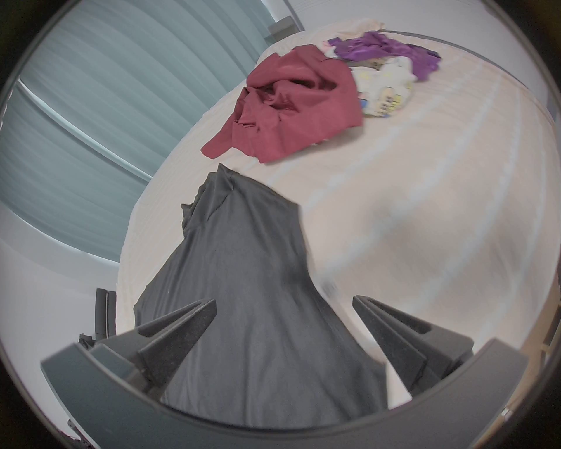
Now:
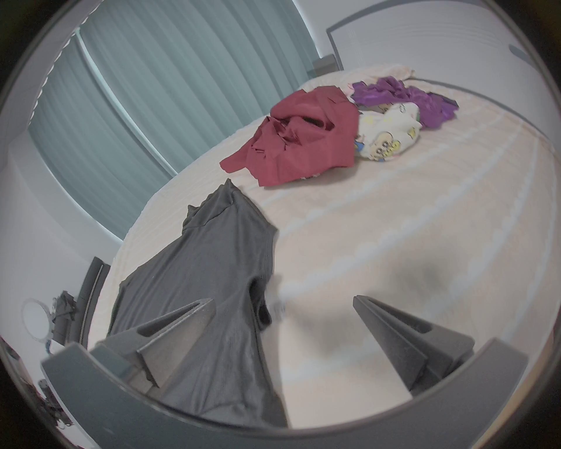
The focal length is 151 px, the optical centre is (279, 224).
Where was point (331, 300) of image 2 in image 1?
[381, 263]
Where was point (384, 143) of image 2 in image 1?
[387, 98]
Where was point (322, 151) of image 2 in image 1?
[331, 111]
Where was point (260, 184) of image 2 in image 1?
[261, 161]
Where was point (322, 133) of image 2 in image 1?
[322, 93]
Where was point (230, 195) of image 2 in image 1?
[229, 181]
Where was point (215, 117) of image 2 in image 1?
[178, 107]
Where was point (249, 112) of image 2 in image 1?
[212, 93]
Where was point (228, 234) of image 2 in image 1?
[242, 224]
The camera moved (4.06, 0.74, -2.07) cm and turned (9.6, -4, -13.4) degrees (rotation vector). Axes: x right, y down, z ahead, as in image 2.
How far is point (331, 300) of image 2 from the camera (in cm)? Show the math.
In image 1: (381, 263)
Lens distortion: too large to triangulate
Estimated depth ≈ 12.5 cm
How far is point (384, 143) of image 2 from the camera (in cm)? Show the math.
In image 1: (387, 98)
Lens distortion: too large to triangulate
Estimated depth ≈ 17.2 cm
